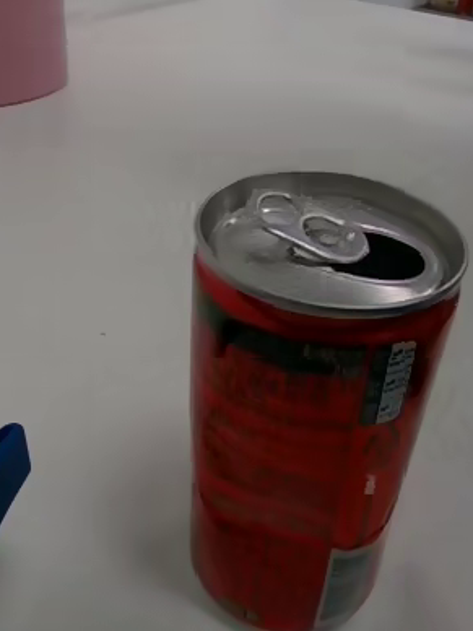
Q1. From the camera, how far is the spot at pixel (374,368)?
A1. about 11 centimetres

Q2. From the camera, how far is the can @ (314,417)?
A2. about 12 centimetres

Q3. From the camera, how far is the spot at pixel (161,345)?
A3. about 25 centimetres

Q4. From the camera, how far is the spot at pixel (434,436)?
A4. about 22 centimetres

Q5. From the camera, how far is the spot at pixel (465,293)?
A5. about 29 centimetres

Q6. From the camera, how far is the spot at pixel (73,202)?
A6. about 34 centimetres

